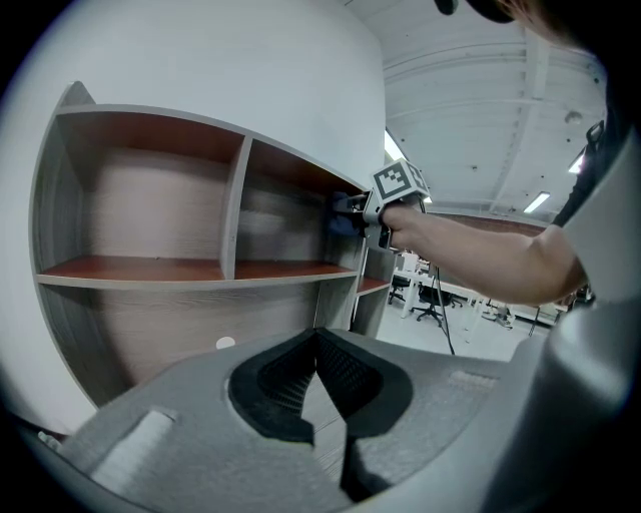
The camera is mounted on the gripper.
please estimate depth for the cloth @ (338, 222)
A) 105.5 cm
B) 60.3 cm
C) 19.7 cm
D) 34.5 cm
D) 34.5 cm
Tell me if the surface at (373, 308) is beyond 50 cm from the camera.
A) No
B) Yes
B) Yes
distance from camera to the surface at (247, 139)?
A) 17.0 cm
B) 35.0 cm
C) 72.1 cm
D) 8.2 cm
A) 17.0 cm
